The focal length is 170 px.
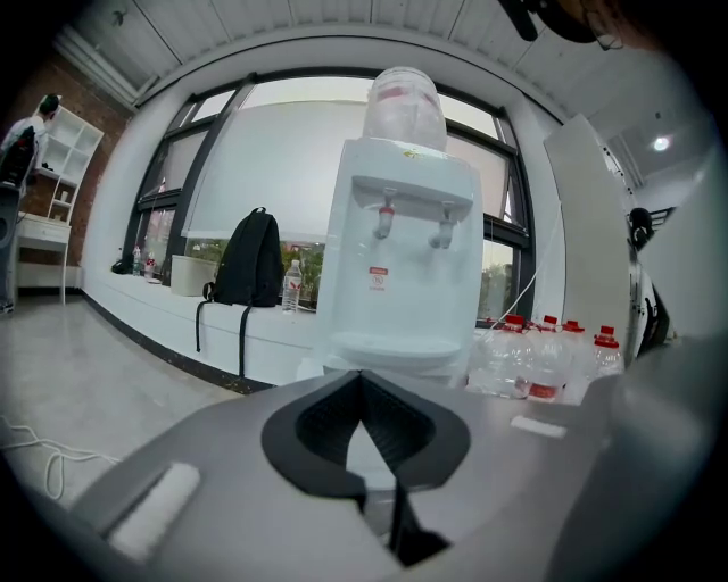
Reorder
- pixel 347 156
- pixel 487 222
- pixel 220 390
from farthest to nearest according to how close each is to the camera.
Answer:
1. pixel 487 222
2. pixel 220 390
3. pixel 347 156

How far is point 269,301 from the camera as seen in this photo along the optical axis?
2.406 ft

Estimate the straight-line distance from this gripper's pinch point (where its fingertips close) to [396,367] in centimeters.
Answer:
17.9

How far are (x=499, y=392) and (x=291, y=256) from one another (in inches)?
47.03

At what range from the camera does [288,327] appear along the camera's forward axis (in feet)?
2.054

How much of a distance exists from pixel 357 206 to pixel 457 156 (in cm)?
136.1

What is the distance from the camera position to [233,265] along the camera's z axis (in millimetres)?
689

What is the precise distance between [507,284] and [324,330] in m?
1.509

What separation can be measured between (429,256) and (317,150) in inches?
45.12

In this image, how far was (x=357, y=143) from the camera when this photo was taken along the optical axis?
0.908 ft

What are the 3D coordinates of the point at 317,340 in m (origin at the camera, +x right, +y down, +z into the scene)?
(-0.074, 0.088, 0.281)

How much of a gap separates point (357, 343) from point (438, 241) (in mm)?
242

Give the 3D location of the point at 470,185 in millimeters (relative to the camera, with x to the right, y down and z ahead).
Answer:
(222, -210, 285)

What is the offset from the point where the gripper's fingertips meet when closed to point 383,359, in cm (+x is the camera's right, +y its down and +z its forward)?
(2.8, 5.9, 14.9)

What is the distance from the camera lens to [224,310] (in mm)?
618

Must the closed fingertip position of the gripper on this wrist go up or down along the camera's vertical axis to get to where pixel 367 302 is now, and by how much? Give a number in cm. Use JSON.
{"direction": "up", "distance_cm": 2.7}

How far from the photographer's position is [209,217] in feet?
3.011

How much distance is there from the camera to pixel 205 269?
721mm

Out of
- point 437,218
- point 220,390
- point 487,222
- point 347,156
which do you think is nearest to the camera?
point 347,156

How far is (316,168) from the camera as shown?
0.952 meters

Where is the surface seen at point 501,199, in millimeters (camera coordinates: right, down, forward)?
(1161, -743, 1098)

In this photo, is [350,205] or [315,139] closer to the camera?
[350,205]

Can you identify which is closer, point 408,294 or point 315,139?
point 408,294

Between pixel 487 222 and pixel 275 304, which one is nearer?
pixel 275 304

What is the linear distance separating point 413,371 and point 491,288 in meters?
1.266

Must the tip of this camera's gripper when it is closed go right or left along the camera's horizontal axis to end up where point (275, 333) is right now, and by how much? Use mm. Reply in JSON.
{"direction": "left", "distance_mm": 343}

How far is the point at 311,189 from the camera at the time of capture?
957 mm
